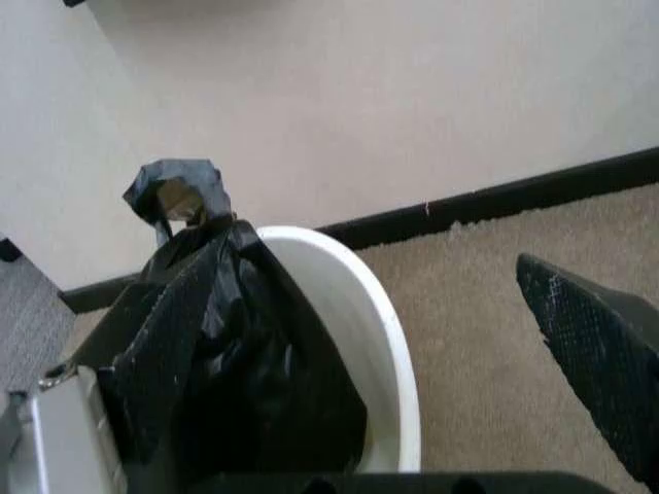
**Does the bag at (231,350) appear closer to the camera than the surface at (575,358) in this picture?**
Nope.

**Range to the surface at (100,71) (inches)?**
About 18.1 inches.

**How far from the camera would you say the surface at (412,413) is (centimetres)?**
About 17.1 centimetres.

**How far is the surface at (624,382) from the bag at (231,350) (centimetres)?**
About 26.5 centimetres.

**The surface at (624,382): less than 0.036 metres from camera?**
Nope.

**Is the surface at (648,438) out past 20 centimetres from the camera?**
Nope.

